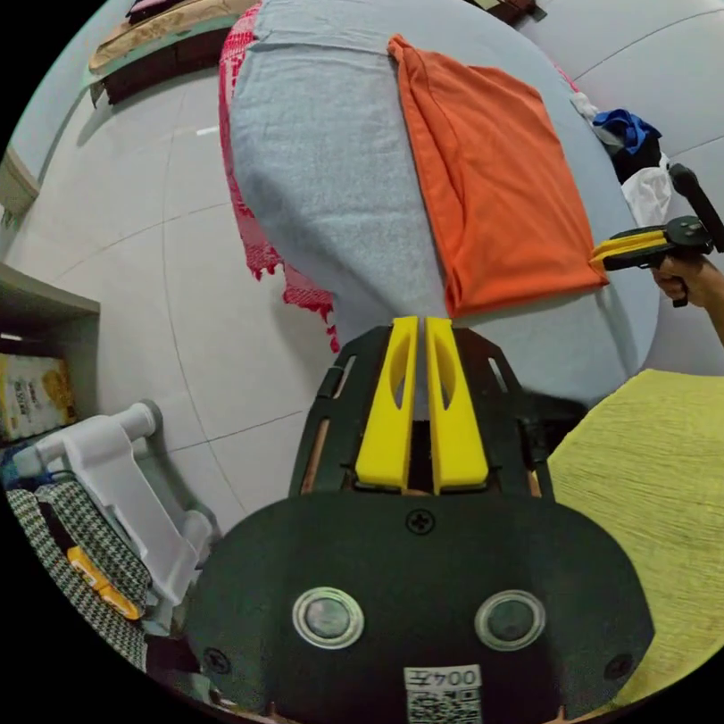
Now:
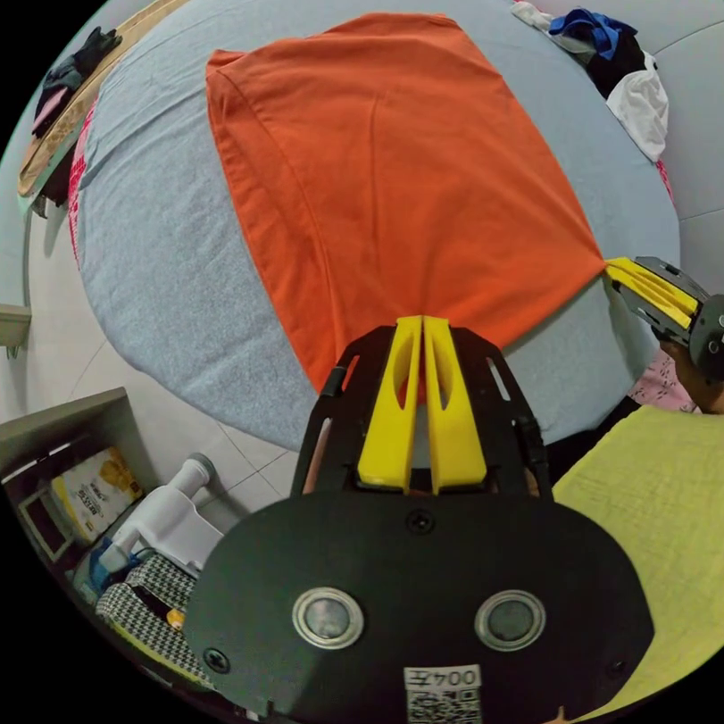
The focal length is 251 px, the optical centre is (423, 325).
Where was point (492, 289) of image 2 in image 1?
[546, 255]
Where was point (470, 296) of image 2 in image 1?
[534, 252]
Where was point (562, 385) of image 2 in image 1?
[575, 351]
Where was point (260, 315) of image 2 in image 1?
[409, 201]
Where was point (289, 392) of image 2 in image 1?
[414, 258]
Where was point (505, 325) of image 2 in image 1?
[552, 278]
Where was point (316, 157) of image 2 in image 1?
[466, 136]
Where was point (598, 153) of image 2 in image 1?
[608, 215]
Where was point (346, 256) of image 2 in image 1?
[480, 193]
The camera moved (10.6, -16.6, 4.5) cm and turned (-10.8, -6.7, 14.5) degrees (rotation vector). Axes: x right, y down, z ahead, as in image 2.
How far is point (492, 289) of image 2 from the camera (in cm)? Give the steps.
In image 1: (546, 255)
Lens distortion: too large to triangulate
Depth by eye ≈ 22.8 cm
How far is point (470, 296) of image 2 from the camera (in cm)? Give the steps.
In image 1: (534, 252)
Lens distortion: too large to triangulate
Depth by eye ≈ 22.3 cm
